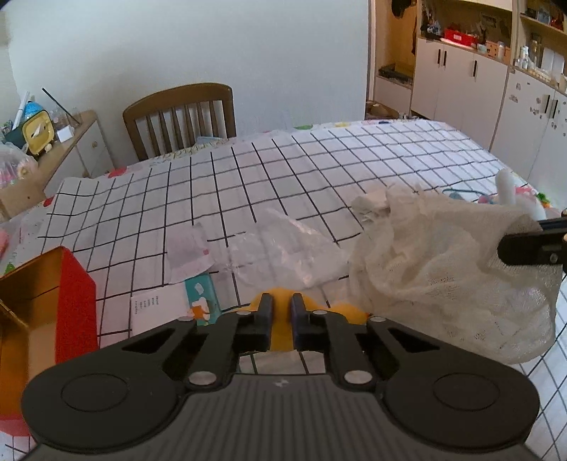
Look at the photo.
(1) For this photo, is the surface at [331, 360] or the surface at [71, 165] closer to the camera?
[1] the surface at [71, 165]
[2] the surface at [331, 360]
Solution: [2]
(2) how far away is the surface at [71, 165] from the surface at [100, 66]
[1] 0.243m
[2] 0.122m
[3] 0.484m
Solution: [3]
(3) Which one is closer up, the surface at [249, 69] or the surface at [342, 267]?
[1] the surface at [249, 69]
[2] the surface at [342, 267]
Solution: [2]
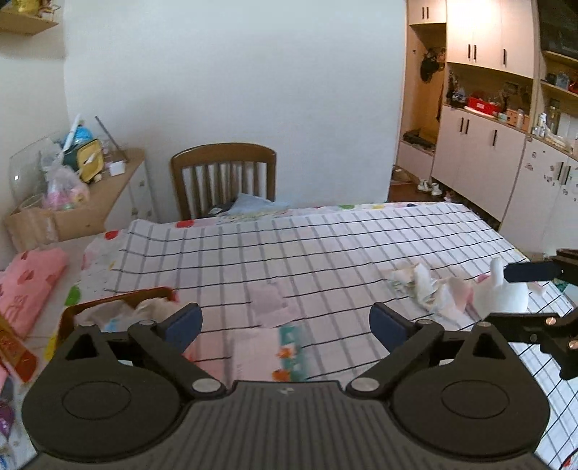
(4) For this photo, is the surface at [269, 99] or the surface at [136, 186] closer to the camera?
[1] the surface at [269, 99]
[2] the surface at [136, 186]
Solution: [2]
(5) how far away is the surface at [136, 186] from the surface at [261, 20]
[1] 0.437m
[2] 1.675m
[3] 0.855m
[4] 0.223m
Solution: [3]
(6) Which one is closer up, the surface at [280, 127] or the surface at [60, 210]?
[1] the surface at [280, 127]
[2] the surface at [60, 210]
Solution: [2]
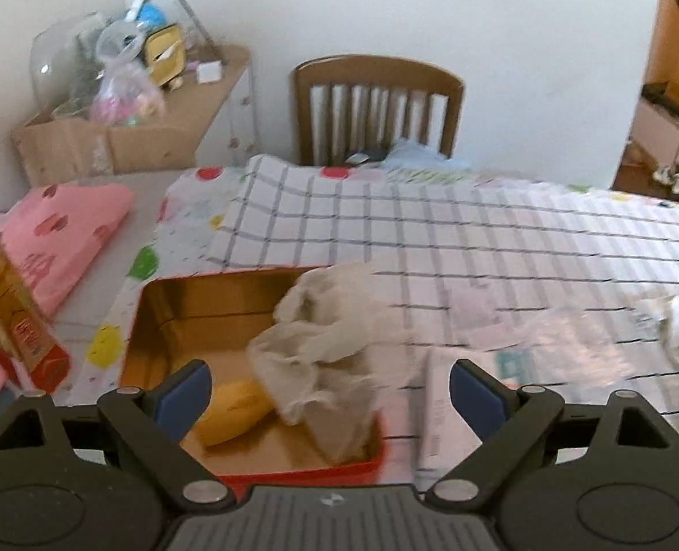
(7) For this photo, is the surface at [498, 129] or the surface at [571, 357] closer to the camera?
[1] the surface at [498, 129]
[2] the surface at [571, 357]
Solution: [2]
(8) how far away is the surface at [637, 164] from the surface at [498, 129]
[1] 3.255m
[2] 9.644m
[3] 5.603m
[4] 1.891m
Solution: [4]
(9) Which one is closer up, the surface at [354, 48] or the surface at [637, 164]?
[1] the surface at [354, 48]
[2] the surface at [637, 164]
Solution: [1]
